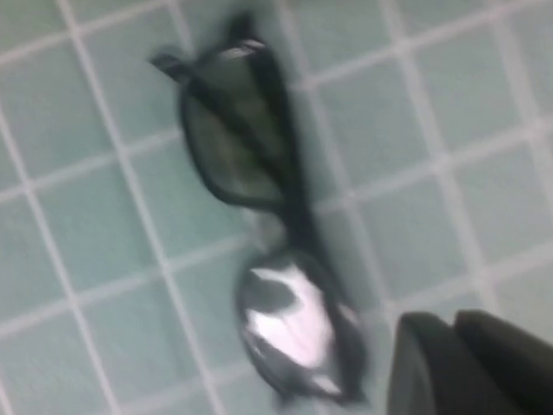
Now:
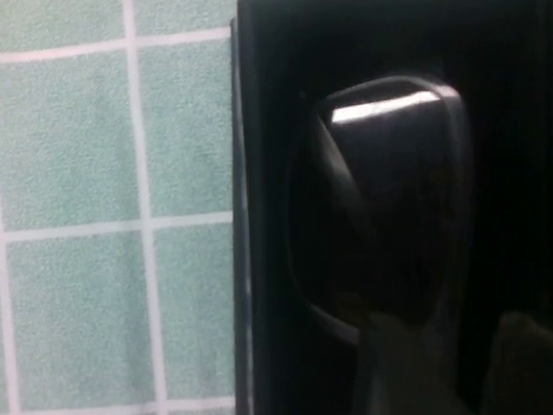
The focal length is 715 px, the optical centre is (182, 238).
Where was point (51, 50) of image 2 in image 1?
out of view
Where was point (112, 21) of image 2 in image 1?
out of view
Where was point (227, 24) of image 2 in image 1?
out of view
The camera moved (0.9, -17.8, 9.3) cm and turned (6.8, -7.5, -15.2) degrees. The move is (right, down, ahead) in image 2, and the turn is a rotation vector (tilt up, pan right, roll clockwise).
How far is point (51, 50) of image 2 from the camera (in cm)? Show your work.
In image 1: out of view, so can't triangulate
Depth ≈ 17.9 cm
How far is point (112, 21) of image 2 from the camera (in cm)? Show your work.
In image 1: out of view, so can't triangulate
Depth ≈ 17.8 cm
